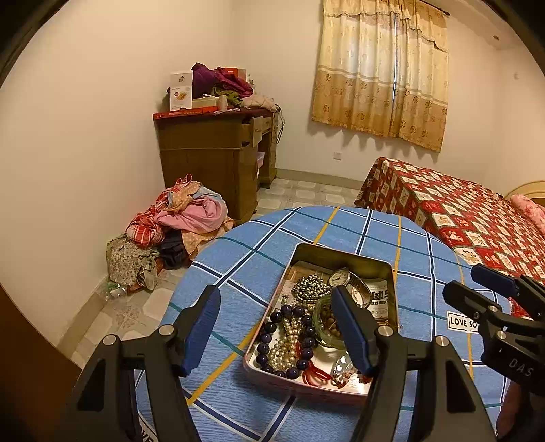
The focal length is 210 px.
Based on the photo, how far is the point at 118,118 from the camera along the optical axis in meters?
0.716

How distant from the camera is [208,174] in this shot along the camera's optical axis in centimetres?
118.7

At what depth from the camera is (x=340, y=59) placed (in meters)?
1.418

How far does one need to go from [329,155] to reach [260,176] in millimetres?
786

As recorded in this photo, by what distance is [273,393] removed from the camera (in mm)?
164

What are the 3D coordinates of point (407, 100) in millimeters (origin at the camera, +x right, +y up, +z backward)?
(1310, 1335, -1446)

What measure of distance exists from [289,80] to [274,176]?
42.02 inches

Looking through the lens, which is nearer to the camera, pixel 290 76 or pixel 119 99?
pixel 119 99

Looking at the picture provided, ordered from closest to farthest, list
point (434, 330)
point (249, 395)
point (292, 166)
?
point (249, 395)
point (434, 330)
point (292, 166)

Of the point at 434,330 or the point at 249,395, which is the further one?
the point at 434,330

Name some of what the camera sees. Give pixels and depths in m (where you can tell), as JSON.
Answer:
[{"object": "counter", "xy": [238, 245], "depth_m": 0.348}, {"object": "curtain", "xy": [382, 68]}, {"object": "watch", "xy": [339, 278], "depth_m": 0.287}, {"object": "bed", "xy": [460, 218]}, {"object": "open tin", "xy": [344, 253], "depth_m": 0.292}, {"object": "green bangle", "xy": [318, 316]}]

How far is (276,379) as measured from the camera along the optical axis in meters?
0.147

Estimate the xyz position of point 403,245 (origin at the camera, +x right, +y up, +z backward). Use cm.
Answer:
(26.3, -2.3, -37.3)

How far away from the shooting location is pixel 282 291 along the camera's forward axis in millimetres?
284

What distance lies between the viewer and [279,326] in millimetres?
232

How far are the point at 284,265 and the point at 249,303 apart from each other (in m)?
0.088

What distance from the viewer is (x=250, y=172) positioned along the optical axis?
4.327ft

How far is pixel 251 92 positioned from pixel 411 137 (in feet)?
5.340
